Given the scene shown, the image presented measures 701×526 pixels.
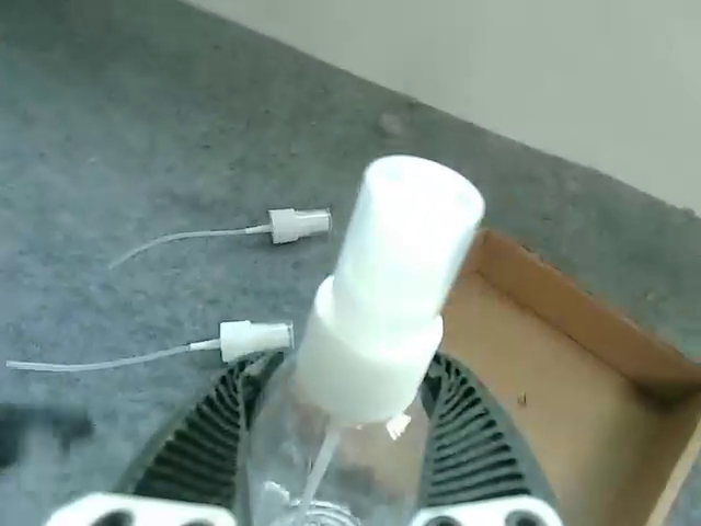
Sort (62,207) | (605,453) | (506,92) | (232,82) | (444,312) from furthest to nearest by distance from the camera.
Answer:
(232,82), (506,92), (62,207), (444,312), (605,453)

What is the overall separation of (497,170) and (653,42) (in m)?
0.130

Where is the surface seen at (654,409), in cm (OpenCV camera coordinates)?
(16.5, 8.3, 28.2)

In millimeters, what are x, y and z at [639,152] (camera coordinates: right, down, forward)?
(203, -82, 366)

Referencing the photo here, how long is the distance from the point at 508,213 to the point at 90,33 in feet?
1.413

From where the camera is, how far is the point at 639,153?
366 mm

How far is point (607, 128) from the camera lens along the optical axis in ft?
1.204

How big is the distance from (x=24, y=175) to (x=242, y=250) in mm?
181

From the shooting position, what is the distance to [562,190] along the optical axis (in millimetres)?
384

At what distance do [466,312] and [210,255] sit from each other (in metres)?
0.173

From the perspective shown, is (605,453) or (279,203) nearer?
(605,453)

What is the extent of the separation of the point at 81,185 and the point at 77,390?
162 millimetres

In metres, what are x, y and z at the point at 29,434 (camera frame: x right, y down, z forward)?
(-0.177, 0.091, 0.261)

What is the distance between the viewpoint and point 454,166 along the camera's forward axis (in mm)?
395

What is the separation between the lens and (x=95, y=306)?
307mm

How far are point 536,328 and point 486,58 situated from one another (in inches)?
8.30

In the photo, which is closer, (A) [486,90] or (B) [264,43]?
(A) [486,90]

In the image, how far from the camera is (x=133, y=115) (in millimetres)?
412

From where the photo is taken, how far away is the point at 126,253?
1.085ft

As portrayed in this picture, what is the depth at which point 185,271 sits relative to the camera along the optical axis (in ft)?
1.067

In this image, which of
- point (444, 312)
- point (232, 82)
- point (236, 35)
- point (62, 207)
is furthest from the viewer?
point (236, 35)

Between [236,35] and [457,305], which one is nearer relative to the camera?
[457,305]

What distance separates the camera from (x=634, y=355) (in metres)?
0.279
